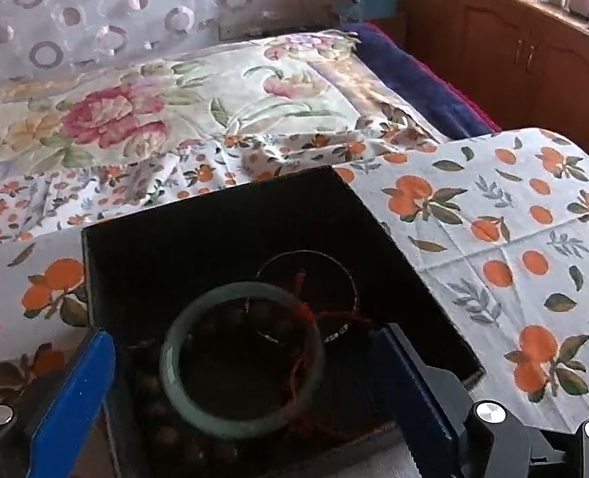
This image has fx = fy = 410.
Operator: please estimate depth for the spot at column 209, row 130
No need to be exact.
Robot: Close to 83 centimetres.
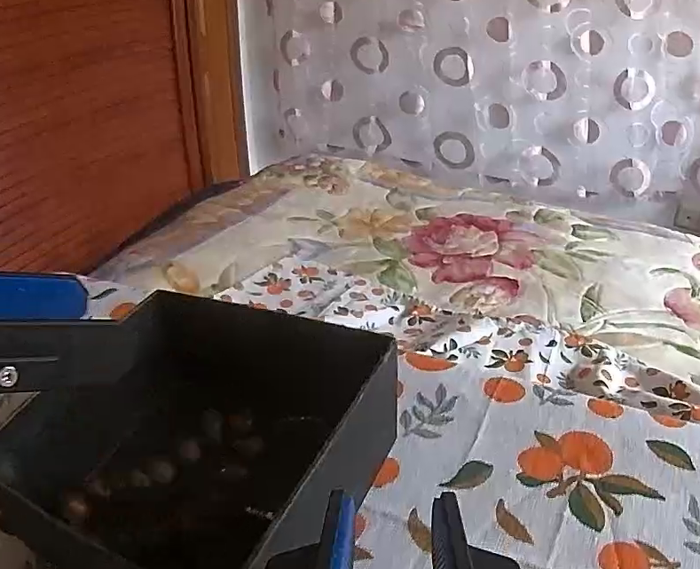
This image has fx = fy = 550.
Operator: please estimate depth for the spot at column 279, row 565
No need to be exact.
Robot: Close to 9 centimetres.
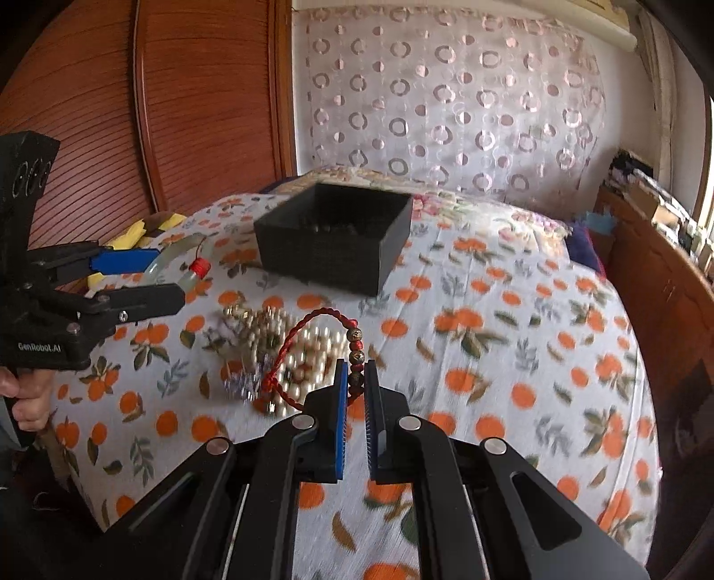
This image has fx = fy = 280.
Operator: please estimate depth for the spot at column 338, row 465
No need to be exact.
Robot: Close to 7 centimetres.
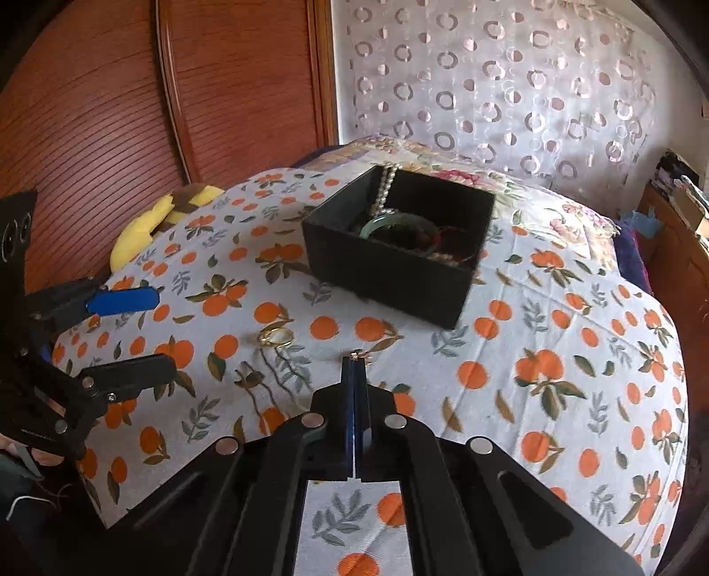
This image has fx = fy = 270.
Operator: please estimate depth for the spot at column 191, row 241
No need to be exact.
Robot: Close to 29 centimetres.
